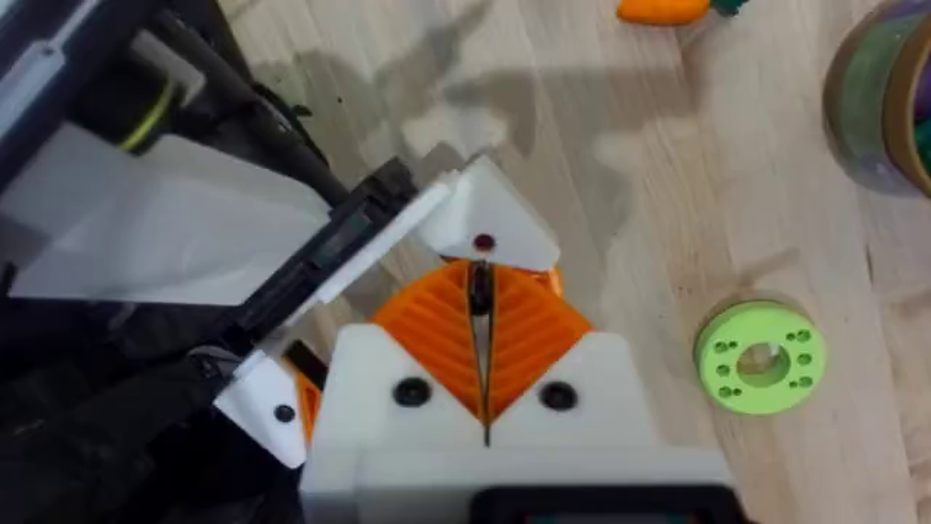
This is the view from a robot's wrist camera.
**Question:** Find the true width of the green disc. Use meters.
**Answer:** 0.091 metres

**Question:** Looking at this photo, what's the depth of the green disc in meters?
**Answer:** 0.401 metres

